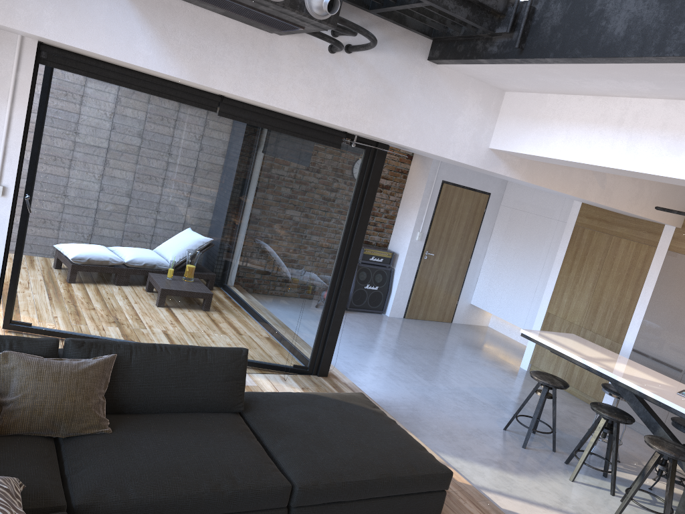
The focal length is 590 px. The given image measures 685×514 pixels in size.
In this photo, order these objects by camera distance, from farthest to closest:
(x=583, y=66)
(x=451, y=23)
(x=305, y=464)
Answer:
(x=451, y=23) > (x=583, y=66) > (x=305, y=464)

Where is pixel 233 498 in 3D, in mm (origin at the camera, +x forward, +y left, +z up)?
(2596, 476, -1016)

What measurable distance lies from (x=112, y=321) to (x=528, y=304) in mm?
5991

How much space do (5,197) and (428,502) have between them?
9.81 feet

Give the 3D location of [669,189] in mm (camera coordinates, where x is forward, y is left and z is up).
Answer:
(6065, -3341, 788)

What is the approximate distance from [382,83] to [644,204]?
3.38m

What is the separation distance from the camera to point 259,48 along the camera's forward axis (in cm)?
358

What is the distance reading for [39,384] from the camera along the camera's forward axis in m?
2.58

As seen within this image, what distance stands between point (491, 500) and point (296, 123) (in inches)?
120

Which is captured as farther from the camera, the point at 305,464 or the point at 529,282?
the point at 529,282

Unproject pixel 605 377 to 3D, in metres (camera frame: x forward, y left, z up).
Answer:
(5.00, -2.22, -0.94)

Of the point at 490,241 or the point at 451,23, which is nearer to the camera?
the point at 451,23

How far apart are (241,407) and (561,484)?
290 centimetres

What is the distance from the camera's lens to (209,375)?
10.4 ft

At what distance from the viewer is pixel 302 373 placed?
5.12m

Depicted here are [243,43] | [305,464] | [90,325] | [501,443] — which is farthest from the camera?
[501,443]

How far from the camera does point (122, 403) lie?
115 inches

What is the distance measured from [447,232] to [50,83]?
600 cm

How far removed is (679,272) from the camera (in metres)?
6.32

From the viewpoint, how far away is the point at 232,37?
348 cm

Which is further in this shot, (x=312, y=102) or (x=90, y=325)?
(x=90, y=325)

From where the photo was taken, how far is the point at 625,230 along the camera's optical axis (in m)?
6.91

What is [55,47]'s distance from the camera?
3437 mm
